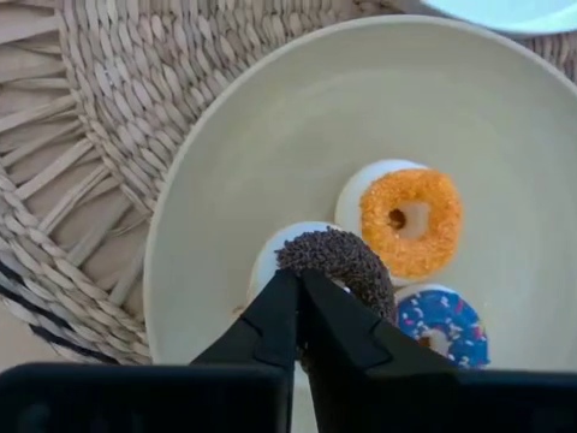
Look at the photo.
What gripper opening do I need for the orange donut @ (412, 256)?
3.9 cm.

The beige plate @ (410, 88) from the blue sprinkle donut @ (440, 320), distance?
9.2 cm.

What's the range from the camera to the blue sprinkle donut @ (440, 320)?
14.3 cm.

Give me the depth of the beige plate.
15.8 cm.

